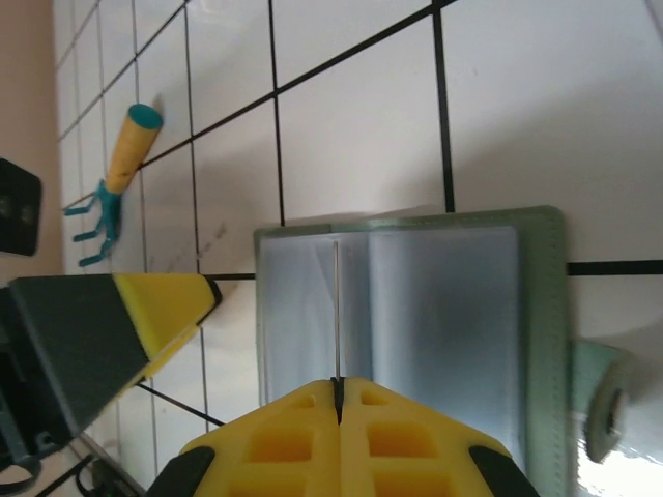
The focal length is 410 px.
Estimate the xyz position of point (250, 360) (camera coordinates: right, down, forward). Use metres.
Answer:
(-0.049, 0.066, 0.248)

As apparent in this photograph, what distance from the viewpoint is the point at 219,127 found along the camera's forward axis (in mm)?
266

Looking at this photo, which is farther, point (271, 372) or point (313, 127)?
point (271, 372)

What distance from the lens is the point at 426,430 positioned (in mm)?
69

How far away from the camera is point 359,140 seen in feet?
0.594

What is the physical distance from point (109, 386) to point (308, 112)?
0.490ft

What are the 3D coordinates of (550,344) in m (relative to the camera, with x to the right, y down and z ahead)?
(0.067, 0.028, 0.123)

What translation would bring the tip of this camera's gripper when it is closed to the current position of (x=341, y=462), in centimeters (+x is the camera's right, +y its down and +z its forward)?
(-0.1, -0.4, -3.4)

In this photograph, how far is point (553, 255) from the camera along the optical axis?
0.124 metres

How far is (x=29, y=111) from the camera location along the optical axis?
2.017 ft

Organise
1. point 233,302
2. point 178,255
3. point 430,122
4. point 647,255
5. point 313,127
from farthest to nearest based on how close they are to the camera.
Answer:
point 178,255
point 233,302
point 313,127
point 430,122
point 647,255

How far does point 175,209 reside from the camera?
316mm

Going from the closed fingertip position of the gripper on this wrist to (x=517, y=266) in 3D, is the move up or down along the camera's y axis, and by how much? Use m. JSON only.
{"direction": "up", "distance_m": 0.030}

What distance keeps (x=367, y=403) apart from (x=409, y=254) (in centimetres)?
8.4

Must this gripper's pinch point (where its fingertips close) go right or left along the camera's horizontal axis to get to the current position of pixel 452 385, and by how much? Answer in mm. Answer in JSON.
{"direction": "right", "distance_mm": 40}

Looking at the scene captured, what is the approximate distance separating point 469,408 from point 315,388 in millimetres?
78

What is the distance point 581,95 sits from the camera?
11.9 cm

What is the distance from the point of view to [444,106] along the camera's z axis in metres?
0.151

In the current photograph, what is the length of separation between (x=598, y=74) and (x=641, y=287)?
62 millimetres

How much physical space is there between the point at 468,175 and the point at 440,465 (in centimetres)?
11.0

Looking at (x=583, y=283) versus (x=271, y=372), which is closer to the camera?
(x=583, y=283)

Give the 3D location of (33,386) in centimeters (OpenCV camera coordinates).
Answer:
(-10.9, 4.9, 14.9)

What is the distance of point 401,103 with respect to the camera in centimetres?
16.5

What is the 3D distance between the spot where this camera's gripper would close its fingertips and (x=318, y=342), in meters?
0.102

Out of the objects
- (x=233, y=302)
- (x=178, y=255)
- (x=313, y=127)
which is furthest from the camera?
(x=178, y=255)

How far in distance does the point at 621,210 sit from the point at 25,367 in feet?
0.664

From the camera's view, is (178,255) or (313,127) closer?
(313,127)
